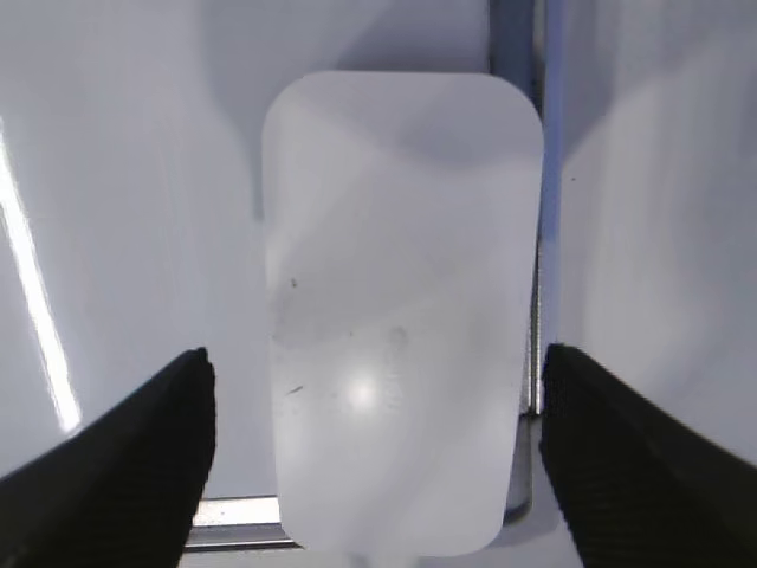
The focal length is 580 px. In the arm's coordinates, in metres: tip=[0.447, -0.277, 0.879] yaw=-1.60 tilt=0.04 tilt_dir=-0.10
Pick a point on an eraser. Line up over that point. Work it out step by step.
Eraser: pixel (401, 308)
Where the gripper would land: (373, 325)
Error right in the image: about 0.008 m
Error up in the image: about 0.004 m
Image right, in the arm's axes = (cos(yaw), sin(yaw)) = (cos(-1.60), sin(-1.60)) = (-0.029, -1.000)
Image up, in the arm's axes = (-sin(yaw), cos(yaw)) = (1.000, -0.029)
Move = error right * image right + error up * image up = 0.008 * (-0.029, -1.000) + 0.004 * (1.000, -0.029) = (0.004, -0.008) m
Goal = tip + move = (0.447, -0.277) + (0.004, -0.008) = (0.451, -0.285) m
Distance to move = sqrt(0.004^2 + (-0.008)^2) = 0.009 m
Already lined up (within 0.02 m)? 0.009 < 0.02, so yes
